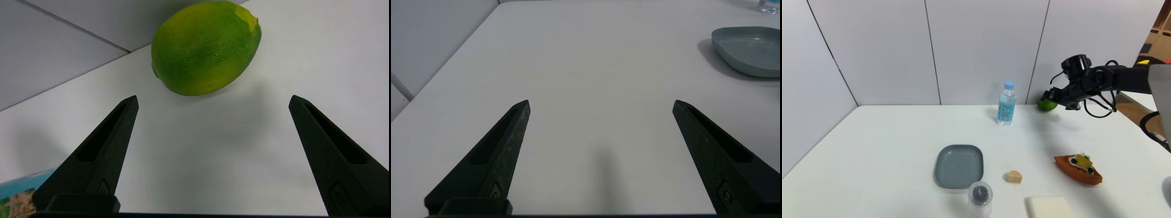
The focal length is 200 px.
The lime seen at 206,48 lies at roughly 0.129 m from the camera.
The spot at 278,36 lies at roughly 0.176 m from the camera.
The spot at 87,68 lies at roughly 0.216 m from the camera.
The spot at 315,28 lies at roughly 0.169 m from the camera.
